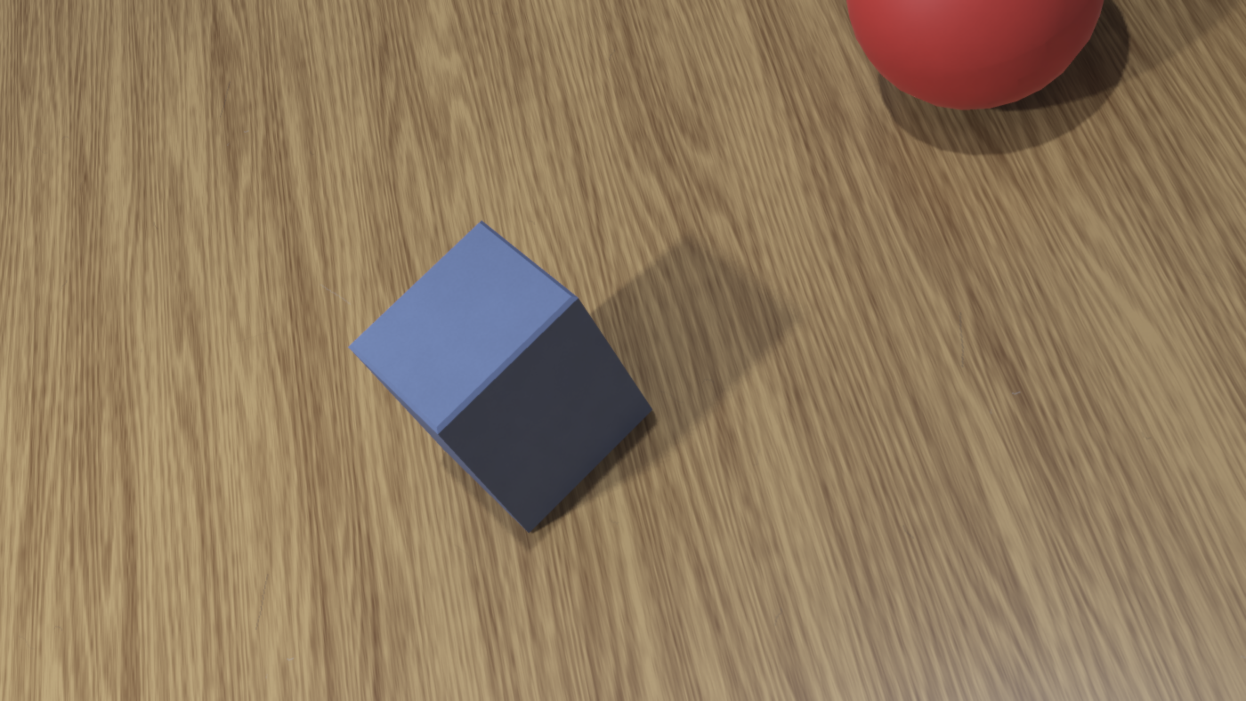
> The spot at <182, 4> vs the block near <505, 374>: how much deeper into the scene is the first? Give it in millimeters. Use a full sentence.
In this image, the spot at <182, 4> is behind the block near <505, 374> by roughly 268 mm.
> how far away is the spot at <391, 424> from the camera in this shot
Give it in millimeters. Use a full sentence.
The camera sees the spot at <391, 424> at a depth of 547 mm.
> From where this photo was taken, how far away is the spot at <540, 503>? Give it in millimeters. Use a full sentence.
The spot at <540, 503> appears at a camera distance of 498 mm.
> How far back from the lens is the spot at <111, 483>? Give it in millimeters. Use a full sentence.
Along the camera's viewing axis, the spot at <111, 483> is 578 mm out.
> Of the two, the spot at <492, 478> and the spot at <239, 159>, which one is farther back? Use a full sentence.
Given the spot at <492, 478> and the spot at <239, 159>, the farther one from the lens is the spot at <239, 159>.
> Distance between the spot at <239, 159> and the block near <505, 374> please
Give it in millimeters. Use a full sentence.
The Euclidean distance from the spot at <239, 159> to the block near <505, 374> measures 250 mm.
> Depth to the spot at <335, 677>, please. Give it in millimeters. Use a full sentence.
From where the picture was taken, the spot at <335, 677> is about 500 mm away.
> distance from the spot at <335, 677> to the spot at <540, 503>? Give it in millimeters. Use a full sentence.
The Euclidean distance from the spot at <335, 677> to the spot at <540, 503> measures 88 mm.
